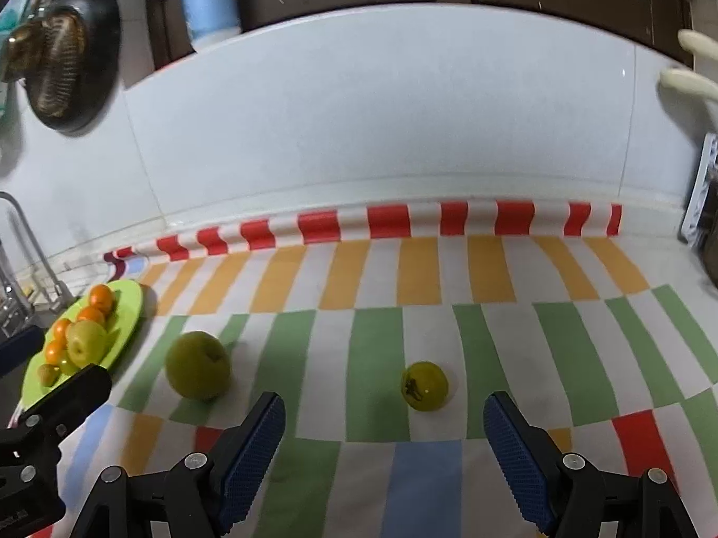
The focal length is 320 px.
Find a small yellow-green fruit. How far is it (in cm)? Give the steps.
Location: (424, 386)
Edges: (424, 361), (424, 410)
Span in pixels = 410 - 361 = 49 px
True span ≈ 2.9 cm
Distance from the camera = focal length · true span / span in pixels = 320 · 2.9 / 49 = 18.9 cm
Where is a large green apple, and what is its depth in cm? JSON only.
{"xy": [197, 363], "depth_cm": 18.3}
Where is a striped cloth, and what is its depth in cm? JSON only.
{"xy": [386, 514], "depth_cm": 14.4}
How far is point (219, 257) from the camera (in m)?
0.361
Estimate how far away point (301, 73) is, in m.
0.248
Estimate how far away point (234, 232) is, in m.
0.337
